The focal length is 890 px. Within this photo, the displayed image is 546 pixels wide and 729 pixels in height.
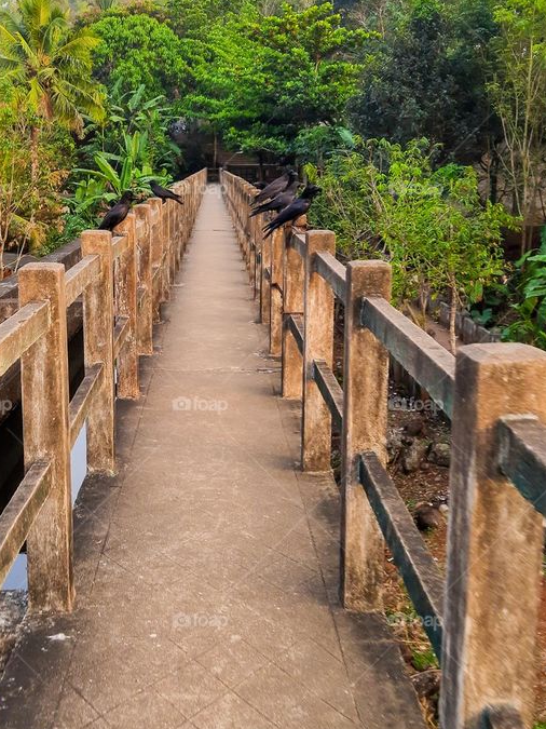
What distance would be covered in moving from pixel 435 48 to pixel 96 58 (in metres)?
20.4

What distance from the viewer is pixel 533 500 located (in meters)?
1.43

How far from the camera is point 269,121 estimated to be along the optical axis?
2803 cm

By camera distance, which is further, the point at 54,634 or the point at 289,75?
the point at 289,75

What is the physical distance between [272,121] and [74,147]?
6.86 m

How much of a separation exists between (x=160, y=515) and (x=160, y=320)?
527 cm

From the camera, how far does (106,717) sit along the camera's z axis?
97.2 inches

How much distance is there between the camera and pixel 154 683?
2.65 meters

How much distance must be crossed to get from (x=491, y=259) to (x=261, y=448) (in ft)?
22.7

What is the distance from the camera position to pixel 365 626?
10.0 feet

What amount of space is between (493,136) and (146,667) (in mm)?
19839

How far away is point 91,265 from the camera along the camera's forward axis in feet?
12.7

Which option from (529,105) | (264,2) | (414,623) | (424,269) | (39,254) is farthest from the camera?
(264,2)

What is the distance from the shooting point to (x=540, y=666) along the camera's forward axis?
5.03 metres

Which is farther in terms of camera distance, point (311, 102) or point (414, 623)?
point (311, 102)

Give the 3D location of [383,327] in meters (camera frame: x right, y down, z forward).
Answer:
(0.31, -0.11, 2.61)

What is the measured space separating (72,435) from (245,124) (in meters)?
28.7

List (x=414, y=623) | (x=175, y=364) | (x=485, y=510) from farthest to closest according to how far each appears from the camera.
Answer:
(x=175, y=364), (x=414, y=623), (x=485, y=510)

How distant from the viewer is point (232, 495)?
167 inches

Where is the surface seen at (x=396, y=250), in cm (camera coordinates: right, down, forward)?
(135, -127, 999)

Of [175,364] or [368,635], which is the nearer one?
[368,635]

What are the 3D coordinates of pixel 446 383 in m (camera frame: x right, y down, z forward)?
(0.35, 0.04, 1.89)

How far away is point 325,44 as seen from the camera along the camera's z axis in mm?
27542
